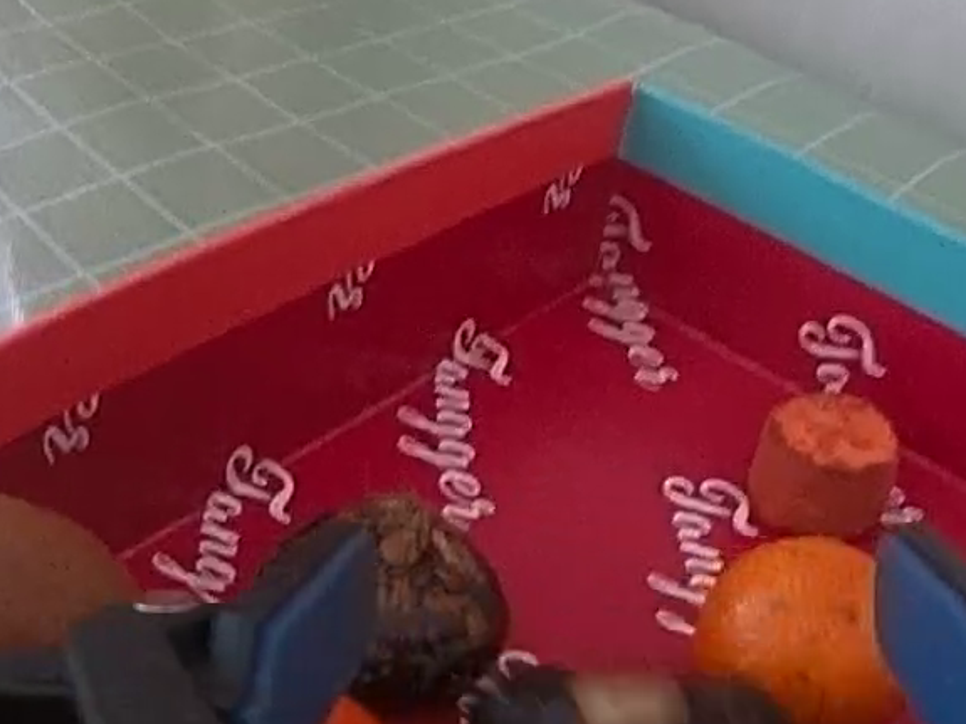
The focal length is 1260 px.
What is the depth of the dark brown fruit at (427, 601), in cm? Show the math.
Physical size: about 3.4 cm
Edge pixels: (424, 502), (432, 703)
Apparent size = sqrt((432 - 424)^2 + (703 - 502)^2) = 201 px
Distance = focal length * physical size / apparent size = 1260 * 3.4 / 201 = 21.3 cm
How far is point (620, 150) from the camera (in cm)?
30.4
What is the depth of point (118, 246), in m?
0.297
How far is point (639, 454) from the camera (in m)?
0.267
